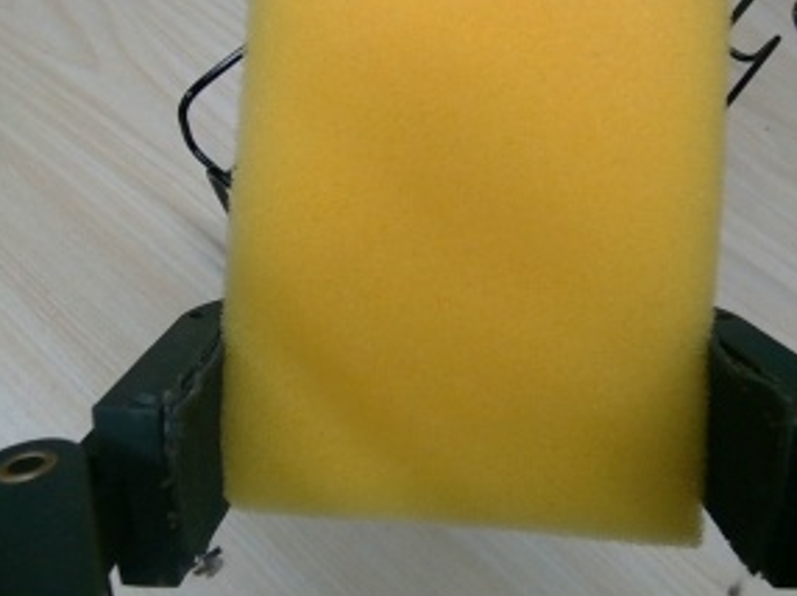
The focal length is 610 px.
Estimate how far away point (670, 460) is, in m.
0.082
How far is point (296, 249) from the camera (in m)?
0.084
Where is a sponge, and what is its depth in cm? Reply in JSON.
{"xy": [472, 224], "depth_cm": 8.3}
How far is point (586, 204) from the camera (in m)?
0.082
